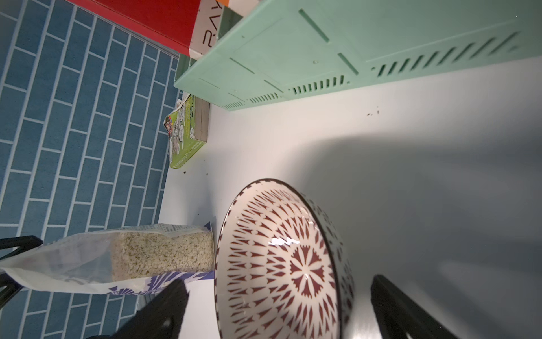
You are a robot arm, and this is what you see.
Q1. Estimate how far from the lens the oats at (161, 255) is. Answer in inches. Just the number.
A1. 9.6

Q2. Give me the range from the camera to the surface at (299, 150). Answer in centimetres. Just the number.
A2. 18.5

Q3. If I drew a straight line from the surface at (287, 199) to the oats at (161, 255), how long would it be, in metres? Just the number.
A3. 0.212

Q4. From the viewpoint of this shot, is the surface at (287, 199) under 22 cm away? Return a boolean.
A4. true

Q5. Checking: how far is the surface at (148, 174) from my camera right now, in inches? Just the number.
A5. 26.1

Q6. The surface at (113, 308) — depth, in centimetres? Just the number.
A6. 60.8

